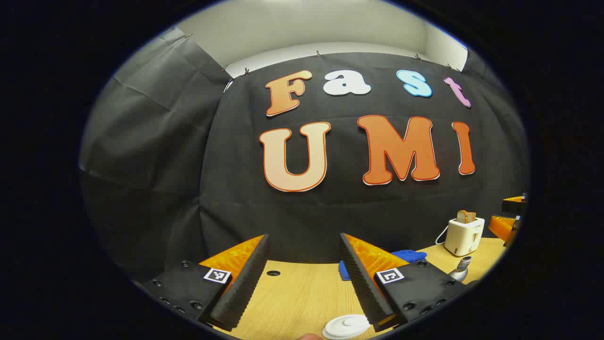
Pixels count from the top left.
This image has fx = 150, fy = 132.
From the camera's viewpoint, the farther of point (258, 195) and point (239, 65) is point (239, 65).
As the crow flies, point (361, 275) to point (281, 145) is 24.5 inches.
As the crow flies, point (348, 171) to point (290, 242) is 16.6 inches.
